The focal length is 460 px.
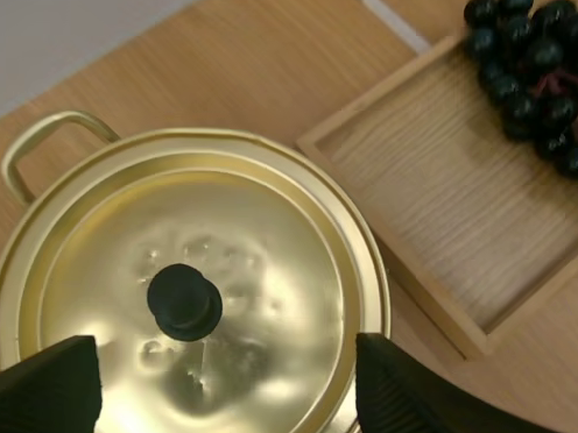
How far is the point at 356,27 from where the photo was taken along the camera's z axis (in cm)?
33.4

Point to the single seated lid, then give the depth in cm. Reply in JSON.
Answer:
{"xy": [244, 253], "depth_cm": 19.6}

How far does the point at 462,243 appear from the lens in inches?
10.67

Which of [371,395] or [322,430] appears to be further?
[322,430]

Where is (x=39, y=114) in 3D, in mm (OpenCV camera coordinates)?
(-169, -69, 303)

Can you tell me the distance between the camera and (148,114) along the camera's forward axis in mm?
305

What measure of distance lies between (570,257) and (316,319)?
0.166 metres

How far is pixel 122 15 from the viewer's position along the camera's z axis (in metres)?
0.307

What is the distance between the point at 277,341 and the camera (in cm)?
18.4

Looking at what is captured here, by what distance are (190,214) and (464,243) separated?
0.539 feet

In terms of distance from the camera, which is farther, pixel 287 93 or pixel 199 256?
pixel 287 93

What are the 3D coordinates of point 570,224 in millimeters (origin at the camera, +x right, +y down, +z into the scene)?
(170, 5, 277)

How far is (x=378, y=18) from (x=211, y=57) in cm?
12.5

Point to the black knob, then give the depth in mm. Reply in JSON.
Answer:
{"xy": [185, 302], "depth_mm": 163}

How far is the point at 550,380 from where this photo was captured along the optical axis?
0.252 metres

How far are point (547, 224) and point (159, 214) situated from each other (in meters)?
0.227

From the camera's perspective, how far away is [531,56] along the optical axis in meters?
0.268

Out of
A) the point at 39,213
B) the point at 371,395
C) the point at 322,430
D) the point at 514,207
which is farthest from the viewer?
the point at 514,207

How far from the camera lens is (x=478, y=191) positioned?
283mm
